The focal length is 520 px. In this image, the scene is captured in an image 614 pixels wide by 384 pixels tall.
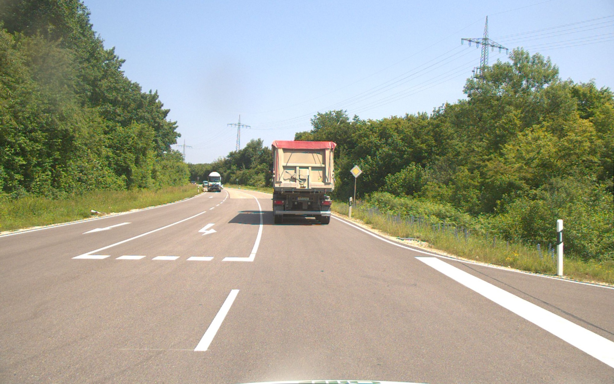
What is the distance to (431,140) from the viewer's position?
4606 centimetres

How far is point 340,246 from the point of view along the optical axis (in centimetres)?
1444

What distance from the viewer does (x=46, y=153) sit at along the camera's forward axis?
95.1 feet

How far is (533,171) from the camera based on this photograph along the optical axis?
90.3 ft

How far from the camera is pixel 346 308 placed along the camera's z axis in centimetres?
692

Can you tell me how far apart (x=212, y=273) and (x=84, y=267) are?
2667mm

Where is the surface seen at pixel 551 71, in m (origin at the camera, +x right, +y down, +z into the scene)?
(16.64, -7.79, 35.89)

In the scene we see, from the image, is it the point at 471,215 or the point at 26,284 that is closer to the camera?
the point at 26,284

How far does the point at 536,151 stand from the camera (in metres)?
24.4

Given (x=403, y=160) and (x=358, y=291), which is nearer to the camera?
(x=358, y=291)

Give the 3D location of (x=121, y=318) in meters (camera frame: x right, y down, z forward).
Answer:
(-2.26, 1.47, 6.13)

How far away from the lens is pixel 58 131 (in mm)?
28159

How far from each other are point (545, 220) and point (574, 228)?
1.90 m

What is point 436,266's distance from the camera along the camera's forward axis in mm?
10922

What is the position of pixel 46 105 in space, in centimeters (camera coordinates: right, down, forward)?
(-1417, -423, 2756)

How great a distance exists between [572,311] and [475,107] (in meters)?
34.2

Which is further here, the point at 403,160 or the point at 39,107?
the point at 403,160

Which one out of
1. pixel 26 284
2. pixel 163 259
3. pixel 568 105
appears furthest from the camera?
pixel 568 105

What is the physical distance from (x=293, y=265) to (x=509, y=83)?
97.9 ft

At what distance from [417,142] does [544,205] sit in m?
29.2

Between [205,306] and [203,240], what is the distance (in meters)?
8.49

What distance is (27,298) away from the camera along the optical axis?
23.5ft

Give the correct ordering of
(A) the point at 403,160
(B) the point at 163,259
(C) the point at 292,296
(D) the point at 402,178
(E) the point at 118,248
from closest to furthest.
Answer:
(C) the point at 292,296 → (B) the point at 163,259 → (E) the point at 118,248 → (D) the point at 402,178 → (A) the point at 403,160
